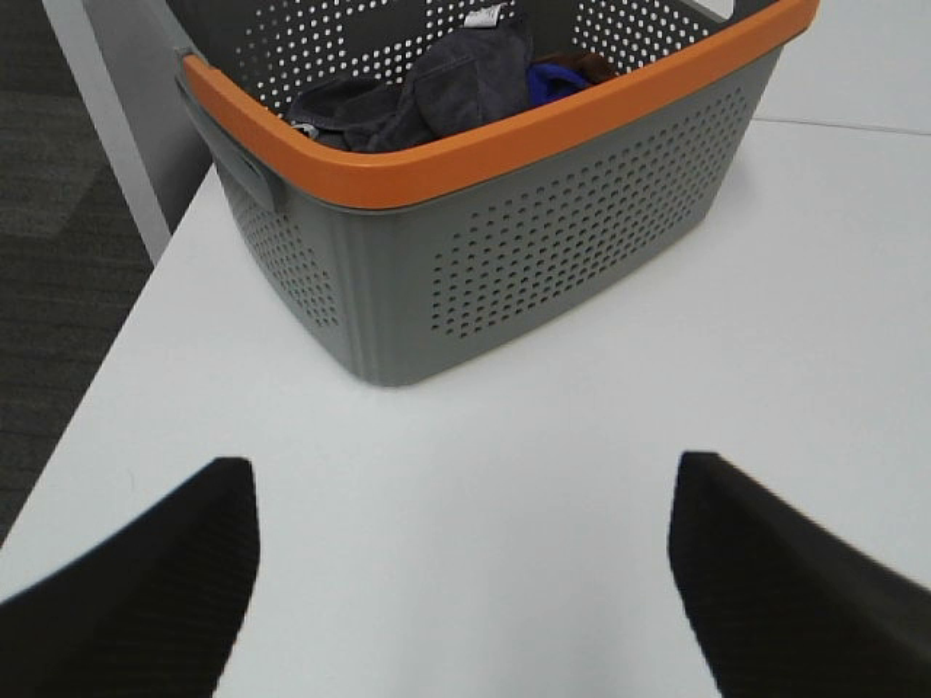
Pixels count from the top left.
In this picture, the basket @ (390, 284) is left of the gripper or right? Left, I think.
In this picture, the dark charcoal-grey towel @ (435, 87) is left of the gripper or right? Left, I think.
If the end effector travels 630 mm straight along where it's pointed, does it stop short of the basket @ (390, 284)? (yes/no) no
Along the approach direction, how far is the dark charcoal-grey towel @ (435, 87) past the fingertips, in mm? Still 420 mm.
